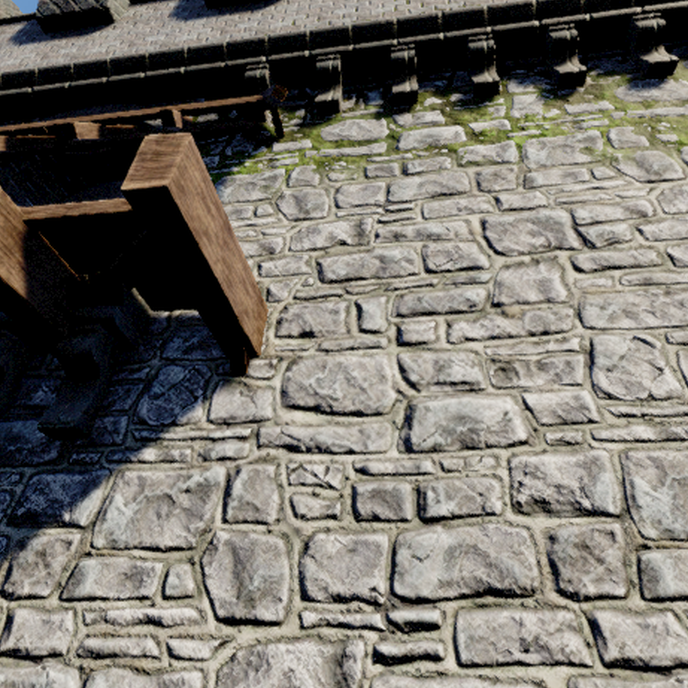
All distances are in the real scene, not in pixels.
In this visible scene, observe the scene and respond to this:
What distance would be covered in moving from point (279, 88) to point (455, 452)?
4.22 m

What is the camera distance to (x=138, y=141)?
6.01 m

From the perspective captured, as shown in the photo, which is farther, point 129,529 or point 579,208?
point 579,208

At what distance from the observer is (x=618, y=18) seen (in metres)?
5.67

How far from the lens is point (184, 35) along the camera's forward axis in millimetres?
7027

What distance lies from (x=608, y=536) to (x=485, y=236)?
2636mm

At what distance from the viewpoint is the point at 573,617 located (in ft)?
9.08

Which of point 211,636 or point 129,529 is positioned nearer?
point 211,636

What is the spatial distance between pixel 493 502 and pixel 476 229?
253cm

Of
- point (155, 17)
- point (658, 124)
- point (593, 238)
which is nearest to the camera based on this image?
point (593, 238)

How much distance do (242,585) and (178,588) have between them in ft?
1.38

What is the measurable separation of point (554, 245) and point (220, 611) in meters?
3.85

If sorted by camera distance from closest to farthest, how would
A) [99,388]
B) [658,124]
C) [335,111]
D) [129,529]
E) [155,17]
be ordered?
[129,529] < [99,388] < [658,124] < [335,111] < [155,17]

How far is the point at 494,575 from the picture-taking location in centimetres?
293

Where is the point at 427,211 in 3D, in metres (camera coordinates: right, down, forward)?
(0.85, -1.36, 4.74)

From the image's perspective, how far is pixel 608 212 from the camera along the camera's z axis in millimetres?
4379

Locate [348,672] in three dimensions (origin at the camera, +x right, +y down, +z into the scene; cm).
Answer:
(3, 179, 279)

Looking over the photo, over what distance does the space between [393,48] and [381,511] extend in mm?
5758

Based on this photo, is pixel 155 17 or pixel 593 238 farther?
pixel 155 17

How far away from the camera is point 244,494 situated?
3419mm

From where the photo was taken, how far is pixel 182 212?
274 cm

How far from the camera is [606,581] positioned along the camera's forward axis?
2.83m

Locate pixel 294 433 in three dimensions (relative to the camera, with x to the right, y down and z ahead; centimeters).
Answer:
(-37, 65, 362)
